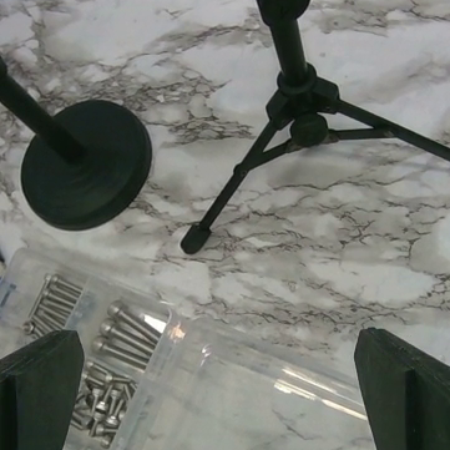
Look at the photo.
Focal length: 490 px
does the gripper's pointing line pass within 3.8 cm of the tripod at column 304, row 95
Options: Yes | No
=> No
Is the clip stand at column 86, row 166 left or right of the gripper, and by how much?
Options: 11 cm right | 11 cm left
=> 11 cm left
Along the approach direction, how far is the tripod at column 304, row 95 past the fingertips?
Options: 70 cm | 17 cm | 35 cm
=> 17 cm
how far forward along the approach axis is the clip stand at column 86, row 166 relative to the finger tips
Options: 15 cm | 22 cm | 34 cm
=> 22 cm
